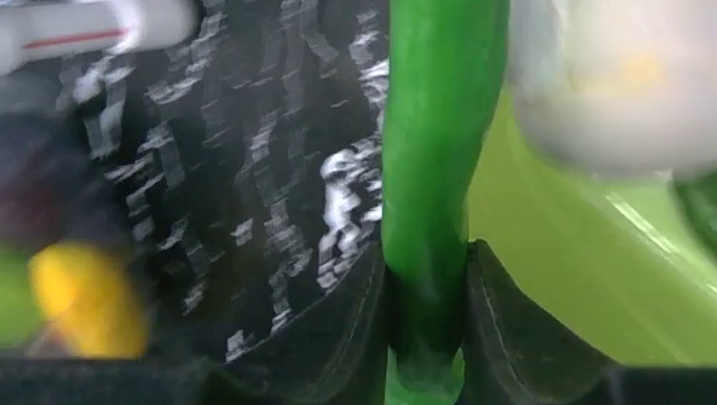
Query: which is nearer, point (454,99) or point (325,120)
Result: Point (454,99).
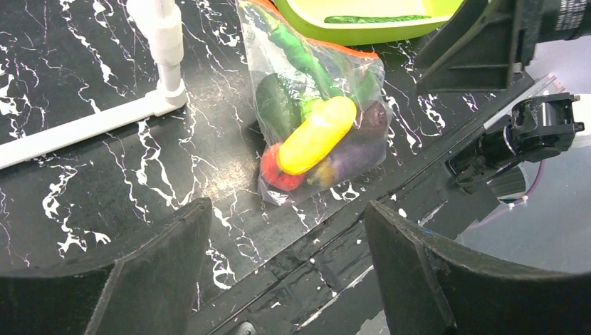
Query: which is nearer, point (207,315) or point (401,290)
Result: Point (401,290).
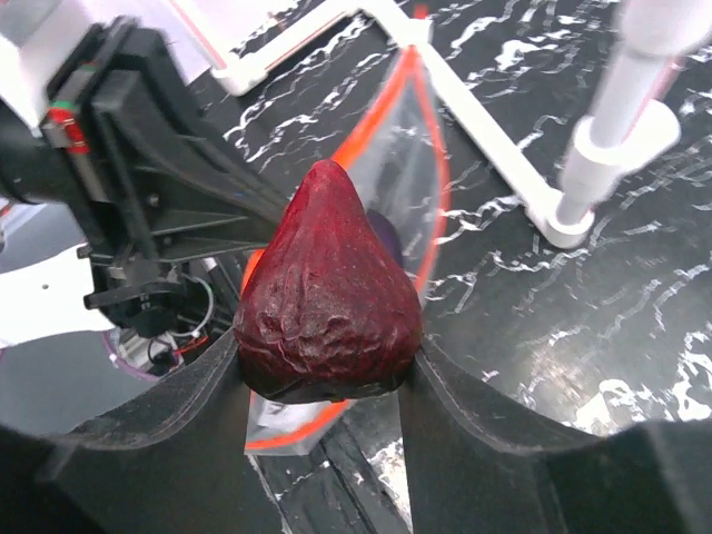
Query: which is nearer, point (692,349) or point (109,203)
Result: Point (109,203).
